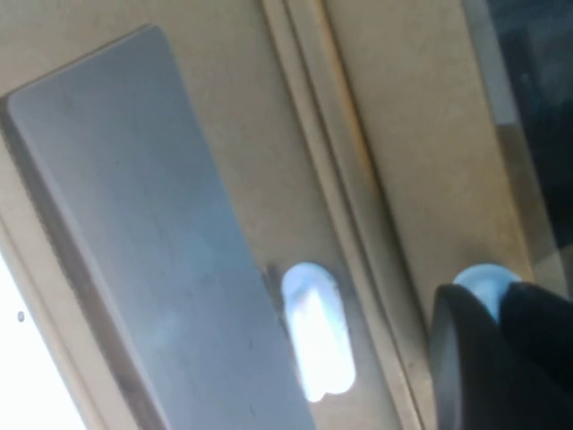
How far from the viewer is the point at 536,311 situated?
105 millimetres

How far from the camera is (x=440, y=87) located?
0.120 m

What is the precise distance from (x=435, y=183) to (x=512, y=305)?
32mm

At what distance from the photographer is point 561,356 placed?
97 millimetres

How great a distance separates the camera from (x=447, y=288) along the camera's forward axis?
11.2 centimetres

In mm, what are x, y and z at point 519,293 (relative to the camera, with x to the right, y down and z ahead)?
(49, 15, 112)

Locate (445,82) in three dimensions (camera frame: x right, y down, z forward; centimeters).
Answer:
(3.6, -3.0, 12.0)

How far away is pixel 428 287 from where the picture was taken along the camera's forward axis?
13.3 centimetres

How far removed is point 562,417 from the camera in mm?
66

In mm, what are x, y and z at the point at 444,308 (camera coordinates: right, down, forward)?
(31, 17, 103)

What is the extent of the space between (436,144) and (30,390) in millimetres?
180

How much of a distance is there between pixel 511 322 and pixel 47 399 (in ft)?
0.596

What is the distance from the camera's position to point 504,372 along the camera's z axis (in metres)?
0.079

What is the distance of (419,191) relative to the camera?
0.128 metres

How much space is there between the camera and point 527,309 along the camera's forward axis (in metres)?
0.108
